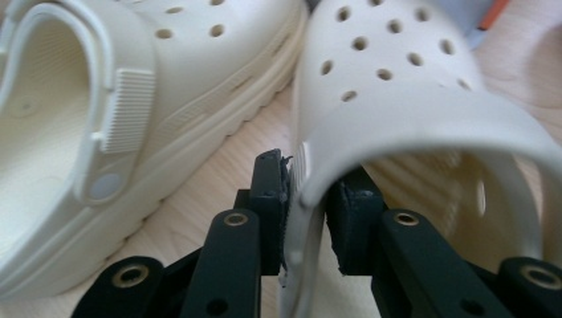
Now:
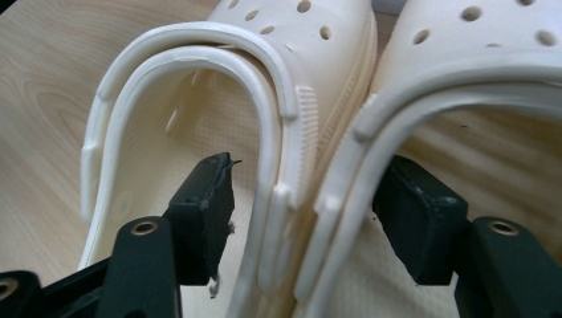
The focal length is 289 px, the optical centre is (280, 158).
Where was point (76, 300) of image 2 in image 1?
on the gripper
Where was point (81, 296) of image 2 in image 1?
on the gripper
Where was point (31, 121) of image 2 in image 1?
out of view
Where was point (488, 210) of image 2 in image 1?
hidden
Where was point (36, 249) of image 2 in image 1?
out of view
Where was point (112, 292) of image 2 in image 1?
on the gripper
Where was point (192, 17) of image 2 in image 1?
out of view
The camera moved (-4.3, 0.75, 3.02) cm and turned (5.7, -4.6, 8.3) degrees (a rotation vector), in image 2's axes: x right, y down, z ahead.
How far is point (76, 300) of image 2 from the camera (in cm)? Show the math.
Same point in image 1: it moves with the camera, so can't triangulate
Estimated depth ~ 5.8 cm
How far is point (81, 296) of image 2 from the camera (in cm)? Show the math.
Same point in image 1: it moves with the camera, so can't triangulate
Estimated depth ~ 5.9 cm
